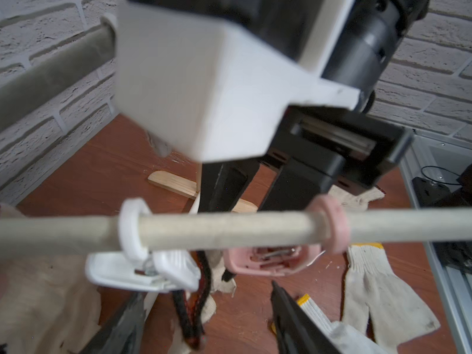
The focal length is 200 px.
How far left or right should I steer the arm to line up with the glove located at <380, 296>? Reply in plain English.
For the glove located at <380, 296>: 25.4 centimetres to the right.
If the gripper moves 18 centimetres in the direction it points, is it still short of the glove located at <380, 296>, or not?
No.
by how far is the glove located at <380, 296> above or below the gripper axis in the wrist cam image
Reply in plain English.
About 18.7 centimetres down.
